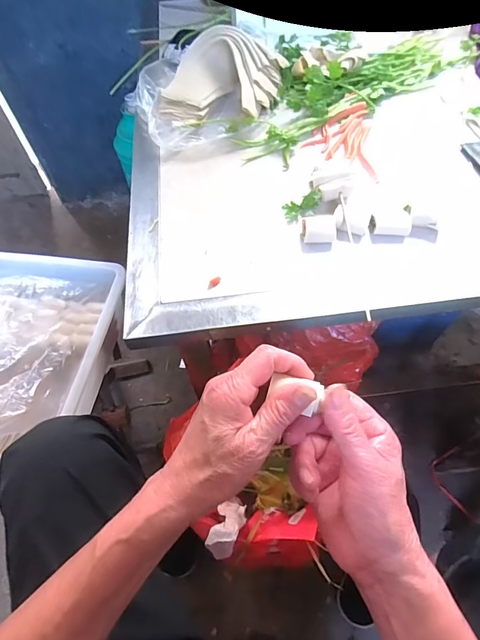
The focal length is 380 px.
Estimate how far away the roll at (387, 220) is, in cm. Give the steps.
Opposite edges: (369, 223), (412, 223)
Actual size ≈ 4.9 cm
Size in pixels = 412 - 369 = 43 px
Distance from the camera = focal length * actual size / size in pixels = 380 * 4.9 / 43 = 43.3 cm
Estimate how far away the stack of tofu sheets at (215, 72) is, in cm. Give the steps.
Opposite edges: (160, 92), (278, 91)
Actual size ≈ 17.2 cm
Size in pixels = sqrt((278 - 160)^2 + (92 - 91)^2) = 118 px
Distance from the camera = focal length * actual size / size in pixels = 380 * 17.2 / 118 = 55.4 cm
